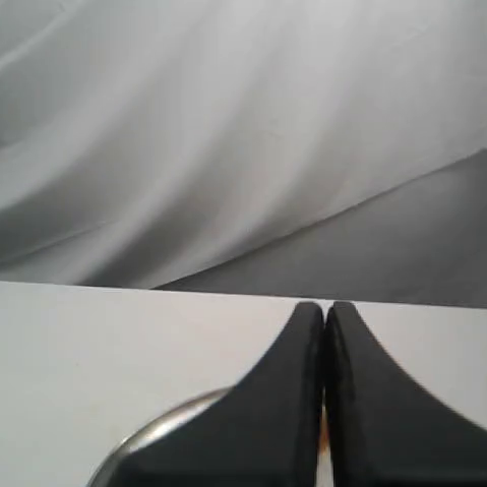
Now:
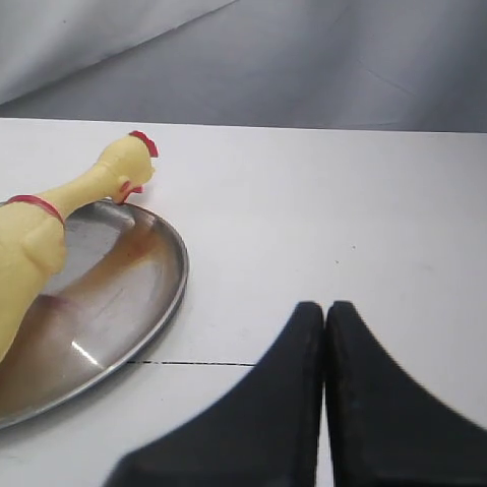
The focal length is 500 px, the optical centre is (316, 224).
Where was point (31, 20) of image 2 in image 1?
[244, 204]
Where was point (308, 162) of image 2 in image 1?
[484, 351]
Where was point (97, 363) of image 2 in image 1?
out of view
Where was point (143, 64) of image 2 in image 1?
[327, 234]
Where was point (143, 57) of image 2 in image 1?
[327, 229]
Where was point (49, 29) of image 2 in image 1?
[257, 211]
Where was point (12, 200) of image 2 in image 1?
hidden
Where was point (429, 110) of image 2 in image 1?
out of view
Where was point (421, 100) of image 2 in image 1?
out of view
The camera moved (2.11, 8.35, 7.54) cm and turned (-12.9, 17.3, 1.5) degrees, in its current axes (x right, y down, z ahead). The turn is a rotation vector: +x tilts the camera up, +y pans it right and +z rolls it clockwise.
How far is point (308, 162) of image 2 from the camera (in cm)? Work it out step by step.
Same point in image 1: (484, 351)
Lens distortion: small
Without the rotation = (484, 351) rotated by (12.9, -17.3, -1.5) degrees = (326, 229)
Disparity in y = 229 - 162 = 67 px
Pixels from centre = 229 - 224 = 5 px
Depth = (focal length × move down - pixels from centre × move ahead) / disparity = (500 × 8.35 - 5 × 7.54) / 67 = (4175 - 37.7) / 67 = 4137.3 / 67 = 61.8 cm
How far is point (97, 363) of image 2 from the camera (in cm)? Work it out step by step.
Same point in image 1: out of view, so can't triangulate
Depth by eye ≈ 34.0 cm
